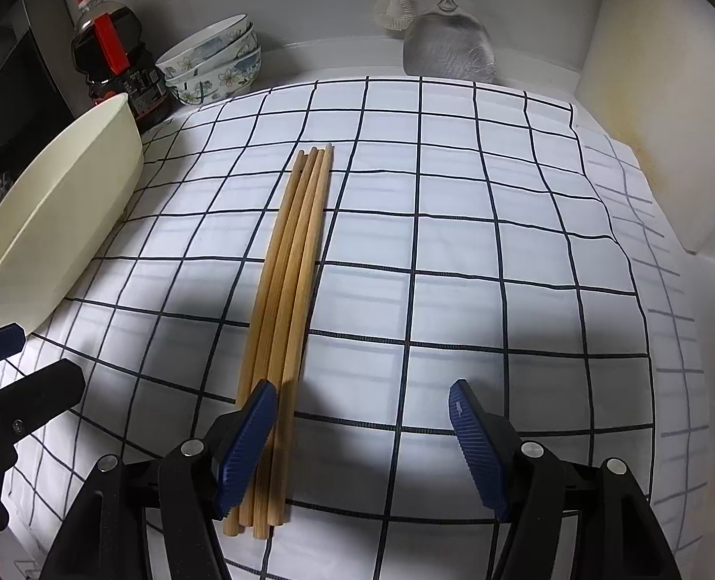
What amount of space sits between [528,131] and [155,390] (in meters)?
0.319

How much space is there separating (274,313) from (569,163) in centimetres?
24.8

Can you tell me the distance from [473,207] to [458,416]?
0.124m

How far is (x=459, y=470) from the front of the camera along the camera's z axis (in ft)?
0.350

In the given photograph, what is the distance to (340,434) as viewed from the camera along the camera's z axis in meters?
0.119

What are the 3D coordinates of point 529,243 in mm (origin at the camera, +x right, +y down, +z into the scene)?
(98, -28, 158)

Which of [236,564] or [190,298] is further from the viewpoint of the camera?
[190,298]

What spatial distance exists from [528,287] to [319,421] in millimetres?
122

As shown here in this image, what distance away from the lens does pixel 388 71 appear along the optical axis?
1.004ft

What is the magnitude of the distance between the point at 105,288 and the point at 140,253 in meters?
0.038

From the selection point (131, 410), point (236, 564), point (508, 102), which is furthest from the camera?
point (508, 102)

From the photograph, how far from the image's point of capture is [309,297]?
15.2 centimetres

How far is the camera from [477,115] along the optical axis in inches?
8.52

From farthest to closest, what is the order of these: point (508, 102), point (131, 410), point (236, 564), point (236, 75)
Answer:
point (236, 75), point (508, 102), point (131, 410), point (236, 564)

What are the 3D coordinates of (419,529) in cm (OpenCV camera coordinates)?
(2.4, 9.4, 9.5)

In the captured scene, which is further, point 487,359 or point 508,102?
point 508,102

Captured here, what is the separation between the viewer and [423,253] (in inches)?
6.36

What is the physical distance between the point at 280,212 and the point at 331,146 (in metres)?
0.074

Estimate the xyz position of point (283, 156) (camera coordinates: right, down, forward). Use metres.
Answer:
(-0.056, -0.102, 0.218)

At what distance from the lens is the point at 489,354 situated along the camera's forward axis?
131mm

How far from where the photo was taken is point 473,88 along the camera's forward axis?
0.709ft

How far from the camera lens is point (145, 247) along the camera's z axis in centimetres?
18.7

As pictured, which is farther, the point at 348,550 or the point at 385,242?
the point at 385,242
